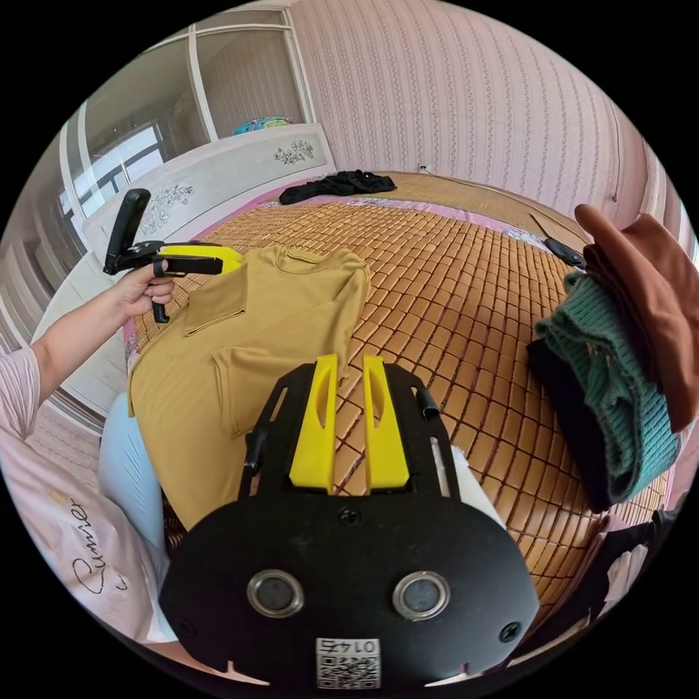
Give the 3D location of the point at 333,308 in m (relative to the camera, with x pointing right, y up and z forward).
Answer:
(-0.029, 0.080, 0.338)

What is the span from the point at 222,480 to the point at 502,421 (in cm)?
34.1

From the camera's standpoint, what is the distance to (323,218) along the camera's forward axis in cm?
62.8

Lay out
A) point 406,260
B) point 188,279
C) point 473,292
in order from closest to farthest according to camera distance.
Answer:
1. point 473,292
2. point 406,260
3. point 188,279

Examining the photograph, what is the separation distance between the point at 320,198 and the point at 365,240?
64.0 cm

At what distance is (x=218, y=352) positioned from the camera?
30.1 cm

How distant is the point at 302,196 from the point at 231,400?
1.089m

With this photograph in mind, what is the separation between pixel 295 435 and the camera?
0.071 metres

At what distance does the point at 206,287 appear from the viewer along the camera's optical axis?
1.422 feet

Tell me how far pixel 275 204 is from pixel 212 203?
1.452ft

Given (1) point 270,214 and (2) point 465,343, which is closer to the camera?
(2) point 465,343

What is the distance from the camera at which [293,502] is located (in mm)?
46

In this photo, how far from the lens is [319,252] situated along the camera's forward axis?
47.6 cm

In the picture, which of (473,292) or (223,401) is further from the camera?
(473,292)

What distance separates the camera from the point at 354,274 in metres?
0.357

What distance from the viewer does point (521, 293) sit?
0.307 m

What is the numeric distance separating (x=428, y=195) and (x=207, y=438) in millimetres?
1117

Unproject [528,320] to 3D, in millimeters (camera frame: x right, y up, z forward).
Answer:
(309, 62, 271)

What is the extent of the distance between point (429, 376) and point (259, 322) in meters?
0.292

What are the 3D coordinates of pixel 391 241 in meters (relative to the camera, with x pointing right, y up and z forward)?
(0.101, 0.281, 0.453)

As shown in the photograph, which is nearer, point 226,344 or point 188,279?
point 226,344

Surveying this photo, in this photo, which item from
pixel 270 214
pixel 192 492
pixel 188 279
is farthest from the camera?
pixel 270 214

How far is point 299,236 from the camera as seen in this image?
0.554 meters
